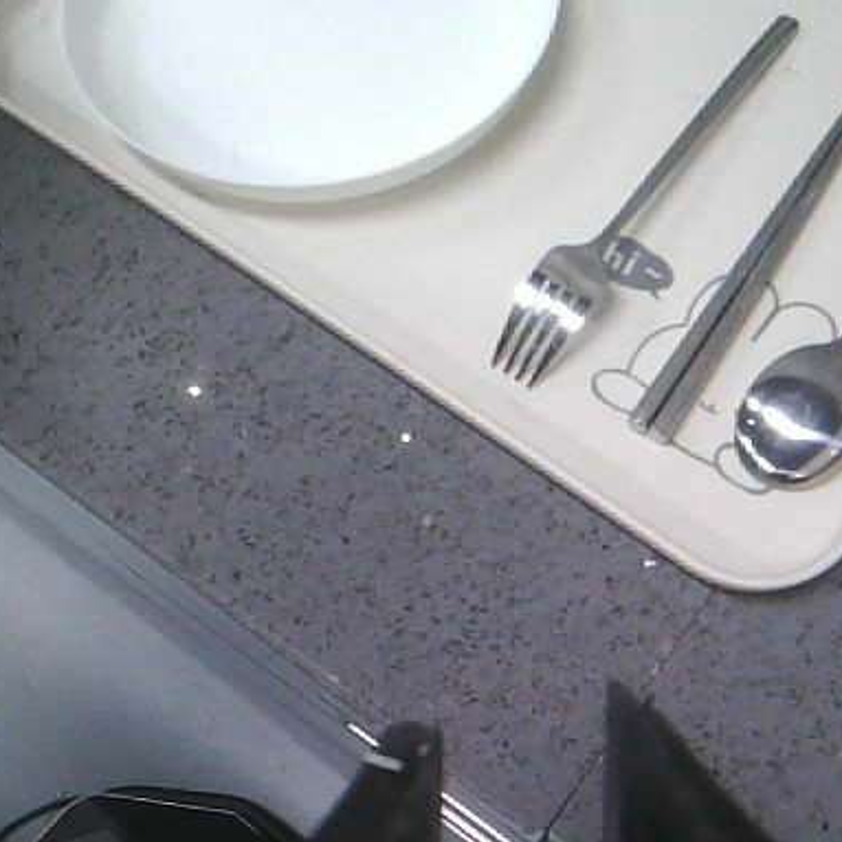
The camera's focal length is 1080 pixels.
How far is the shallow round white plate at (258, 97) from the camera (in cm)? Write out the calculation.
True size ≈ 15.4 cm
Opposite edges: (91, 100), (513, 100)
Size in the image = 513 - 91 = 422 px
Distance from the camera = focal length × true size / size in the image = 1080 × 15.4 / 422 = 39.4 cm
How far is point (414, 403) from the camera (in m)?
0.36
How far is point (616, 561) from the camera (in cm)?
33.2
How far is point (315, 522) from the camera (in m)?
0.34
